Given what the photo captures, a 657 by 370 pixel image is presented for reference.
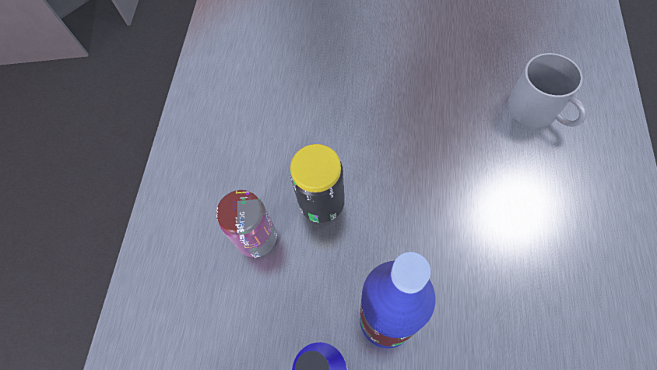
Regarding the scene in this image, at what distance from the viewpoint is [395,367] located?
601 mm

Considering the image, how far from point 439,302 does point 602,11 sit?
651mm

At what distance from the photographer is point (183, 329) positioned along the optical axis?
0.64 meters

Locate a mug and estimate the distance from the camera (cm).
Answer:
(549, 81), 74.7 cm

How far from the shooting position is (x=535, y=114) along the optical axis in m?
0.71

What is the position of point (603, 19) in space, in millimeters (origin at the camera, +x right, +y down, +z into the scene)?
(518, -311, 830)

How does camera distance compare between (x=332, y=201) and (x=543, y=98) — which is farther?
(x=543, y=98)

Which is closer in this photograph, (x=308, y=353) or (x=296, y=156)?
(x=308, y=353)

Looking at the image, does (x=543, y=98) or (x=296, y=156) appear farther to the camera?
(x=543, y=98)

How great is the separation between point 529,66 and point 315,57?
0.37m

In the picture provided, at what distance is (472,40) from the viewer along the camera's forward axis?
0.83 meters

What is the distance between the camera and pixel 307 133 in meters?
0.76

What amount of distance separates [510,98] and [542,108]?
0.07 m

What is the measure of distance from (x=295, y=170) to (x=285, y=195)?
137 mm

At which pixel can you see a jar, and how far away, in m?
[247,223], 0.569 m

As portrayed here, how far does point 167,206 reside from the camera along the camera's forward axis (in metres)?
0.72

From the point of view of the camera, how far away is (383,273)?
434mm

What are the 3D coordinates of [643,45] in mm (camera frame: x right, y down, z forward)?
(1273, -564, 1786)

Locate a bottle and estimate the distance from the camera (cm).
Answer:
(397,301), 40.1 cm

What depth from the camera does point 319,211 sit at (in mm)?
642
